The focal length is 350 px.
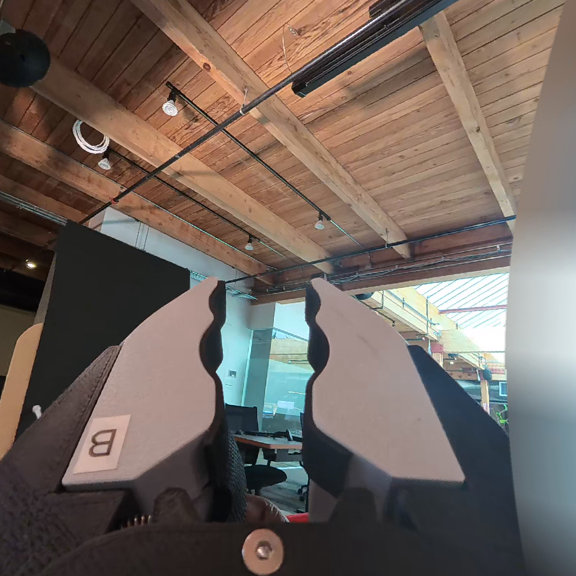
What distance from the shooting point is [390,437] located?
0.237ft

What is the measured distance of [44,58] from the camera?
7.766ft

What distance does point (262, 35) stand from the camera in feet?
8.416

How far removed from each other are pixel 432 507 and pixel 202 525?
0.036 m

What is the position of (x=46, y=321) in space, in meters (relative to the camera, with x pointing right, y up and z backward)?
(-0.399, -0.057, -0.558)

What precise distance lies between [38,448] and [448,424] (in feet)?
0.277

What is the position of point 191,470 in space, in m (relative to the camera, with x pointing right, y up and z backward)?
(-0.018, -0.034, -0.062)

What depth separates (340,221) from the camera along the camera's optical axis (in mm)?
4777

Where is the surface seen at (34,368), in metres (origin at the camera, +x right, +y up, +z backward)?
(-0.392, -0.125, -0.516)

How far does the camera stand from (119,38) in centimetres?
265.6

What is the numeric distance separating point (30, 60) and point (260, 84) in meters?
1.574

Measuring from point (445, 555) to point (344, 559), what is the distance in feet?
0.046

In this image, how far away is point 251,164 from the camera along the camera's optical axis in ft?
12.687

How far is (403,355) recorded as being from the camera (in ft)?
0.320

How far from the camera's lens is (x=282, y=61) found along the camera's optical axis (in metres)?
2.730

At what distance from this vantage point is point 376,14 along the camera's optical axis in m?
1.983

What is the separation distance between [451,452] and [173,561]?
0.175 ft

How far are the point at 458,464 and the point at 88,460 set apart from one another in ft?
0.231
